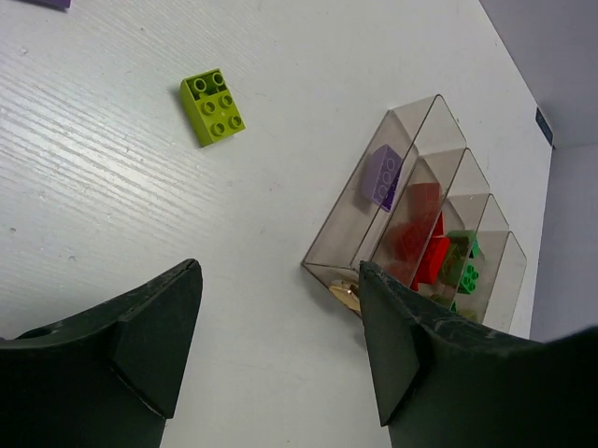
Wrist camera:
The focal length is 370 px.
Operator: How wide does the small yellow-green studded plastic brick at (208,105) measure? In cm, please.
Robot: I'd put it at 3.6 cm.
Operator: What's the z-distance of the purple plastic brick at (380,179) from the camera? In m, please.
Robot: Looks like 0.376 m.
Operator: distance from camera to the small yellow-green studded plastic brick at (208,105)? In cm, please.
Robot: The camera is 26.3 cm from the small yellow-green studded plastic brick at (208,105).
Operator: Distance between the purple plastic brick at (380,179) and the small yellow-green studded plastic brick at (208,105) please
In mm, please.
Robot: About 193 mm, straight-line.
